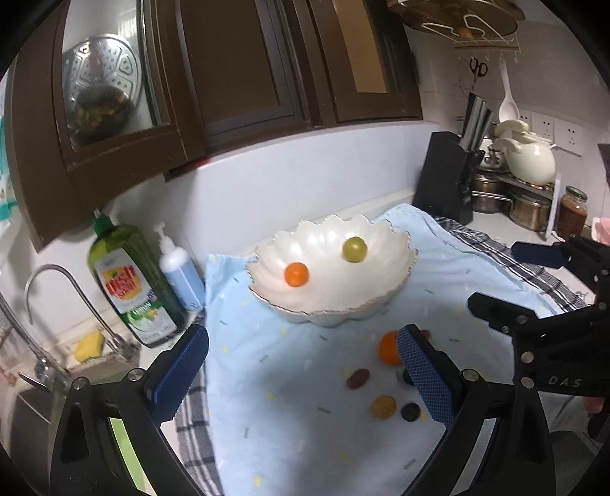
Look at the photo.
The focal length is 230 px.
toward the white scalloped bowl at (x=336, y=312), the camera-relative depth direction for the green fruit at (x=354, y=249): closer
Relative to the small orange fruit at (x=296, y=274), the white scalloped bowl at (x=336, y=312) in camera depth is closer.
